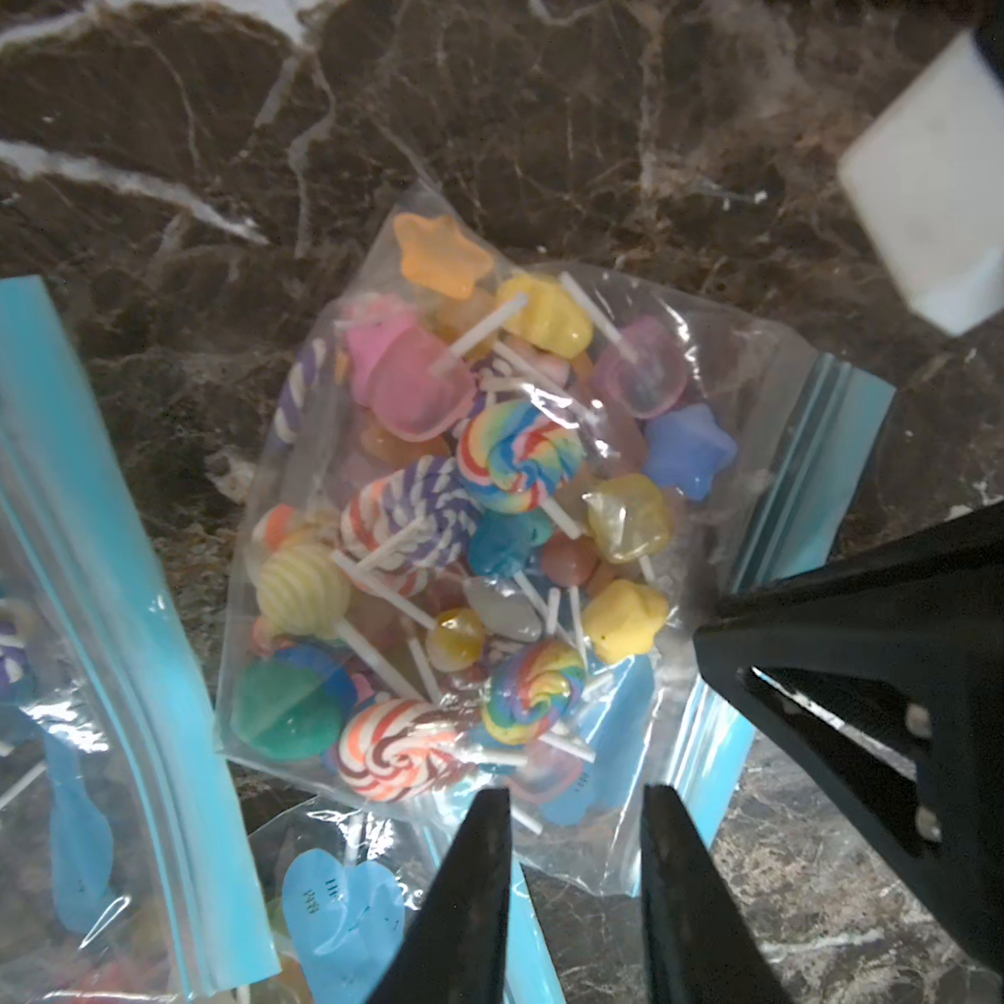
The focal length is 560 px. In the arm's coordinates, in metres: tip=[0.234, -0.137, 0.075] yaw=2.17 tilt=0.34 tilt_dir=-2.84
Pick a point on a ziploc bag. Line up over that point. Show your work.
Ziploc bag: pixel (516, 468)
Spot straight below the gripper: (554, 696)
Error right in the picture ≈ -0.009 m
Error up in the picture ≈ 0.053 m
Picture right, in the arm's axes = (cos(yaw), sin(yaw)) = (cos(2.17), sin(2.17)) = (-0.564, 0.826)
Picture up, in the arm's axes = (-sin(yaw), cos(yaw)) = (-0.826, -0.564)
Move = error right × picture right + error up × picture up = -0.009 × (-0.564, 0.826) + 0.053 × (-0.826, -0.564) = (-0.039, -0.037) m
Goal = tip + move = (0.234, -0.137) + (-0.039, -0.037) = (0.195, -0.174) m
Distance to move = √((-0.039)² + (-0.037)²) = 0.054 m
Lined up to begin with (within 0.02 m)? 0.054 ≥ 0.02, so no
